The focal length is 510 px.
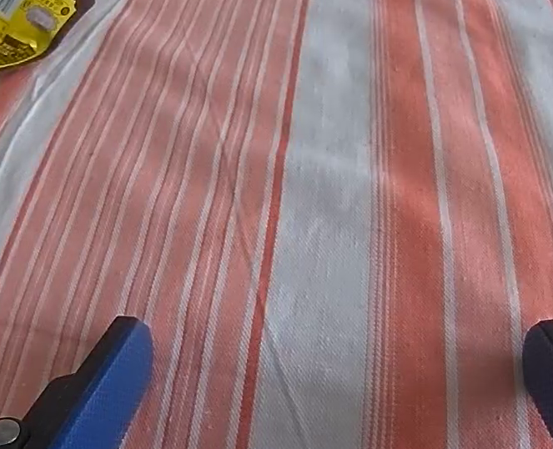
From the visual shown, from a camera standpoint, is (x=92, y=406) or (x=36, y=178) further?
(x=36, y=178)

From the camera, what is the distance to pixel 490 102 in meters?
0.163

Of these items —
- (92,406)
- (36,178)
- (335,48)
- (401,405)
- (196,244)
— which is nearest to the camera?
(92,406)

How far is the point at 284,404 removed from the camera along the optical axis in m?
0.116

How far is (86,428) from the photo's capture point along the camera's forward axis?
85mm

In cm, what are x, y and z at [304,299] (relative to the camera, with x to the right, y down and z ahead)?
(0.7, 1.9, 13.0)

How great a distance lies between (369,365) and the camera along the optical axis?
11.9 cm

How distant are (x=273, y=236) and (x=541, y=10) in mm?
159

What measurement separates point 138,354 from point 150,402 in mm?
14

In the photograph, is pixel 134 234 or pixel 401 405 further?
pixel 134 234

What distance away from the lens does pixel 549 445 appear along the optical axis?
101mm

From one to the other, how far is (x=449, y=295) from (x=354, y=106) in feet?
0.238

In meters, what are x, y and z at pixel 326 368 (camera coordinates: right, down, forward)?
(0.011, 0.034, 0.120)

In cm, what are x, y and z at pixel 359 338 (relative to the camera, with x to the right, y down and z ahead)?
(2.0, 2.8, 12.3)

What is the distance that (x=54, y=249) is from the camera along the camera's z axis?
0.479 ft

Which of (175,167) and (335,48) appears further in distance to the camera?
(335,48)

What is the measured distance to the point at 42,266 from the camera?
143mm

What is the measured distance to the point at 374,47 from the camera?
18.2cm

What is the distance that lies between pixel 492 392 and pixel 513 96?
105 millimetres

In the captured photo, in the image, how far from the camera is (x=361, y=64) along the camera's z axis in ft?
0.584

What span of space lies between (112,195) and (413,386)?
0.339 feet

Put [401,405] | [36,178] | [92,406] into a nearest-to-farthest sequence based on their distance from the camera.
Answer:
[92,406] < [401,405] < [36,178]

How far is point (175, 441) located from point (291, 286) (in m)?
0.049
